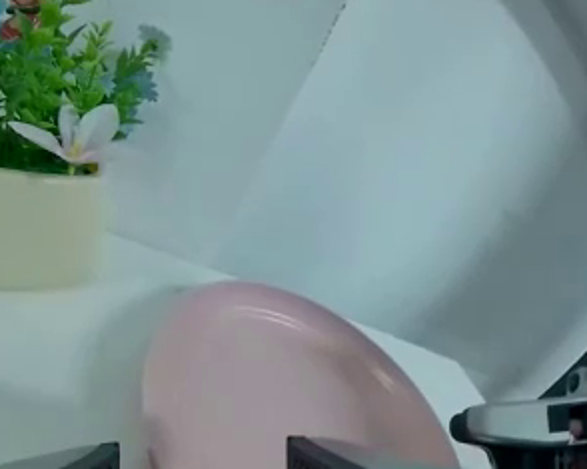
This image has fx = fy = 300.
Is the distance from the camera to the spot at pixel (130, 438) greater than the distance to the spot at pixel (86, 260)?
Nope.
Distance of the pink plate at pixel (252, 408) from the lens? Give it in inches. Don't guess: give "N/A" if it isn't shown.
6.9 inches.
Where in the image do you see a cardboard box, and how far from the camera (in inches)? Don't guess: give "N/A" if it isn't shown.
N/A
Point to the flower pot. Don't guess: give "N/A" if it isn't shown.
(14, 208)
